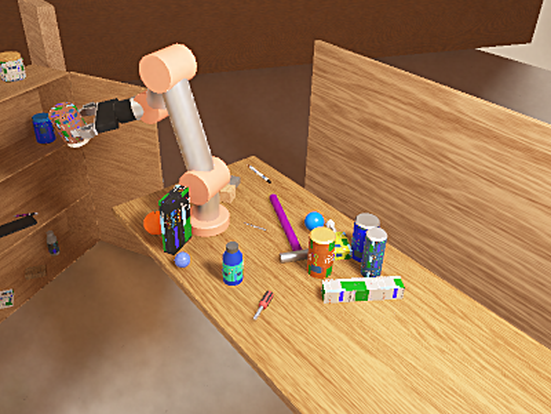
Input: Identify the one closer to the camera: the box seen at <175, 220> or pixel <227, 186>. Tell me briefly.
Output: The box seen at <175, 220>, I think.
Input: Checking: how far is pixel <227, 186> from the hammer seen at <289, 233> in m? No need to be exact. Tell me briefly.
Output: ~0.3m
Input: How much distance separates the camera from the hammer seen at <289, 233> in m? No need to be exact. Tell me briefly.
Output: That's 1.4m.
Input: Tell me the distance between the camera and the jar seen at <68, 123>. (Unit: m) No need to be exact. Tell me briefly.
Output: Looks like 1.5m.
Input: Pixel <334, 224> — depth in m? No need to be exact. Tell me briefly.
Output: The depth is 1.5m.
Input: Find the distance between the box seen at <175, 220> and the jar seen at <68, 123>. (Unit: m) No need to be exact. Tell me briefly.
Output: Roughly 0.5m.
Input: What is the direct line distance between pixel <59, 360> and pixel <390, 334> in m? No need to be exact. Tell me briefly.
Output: 1.4m
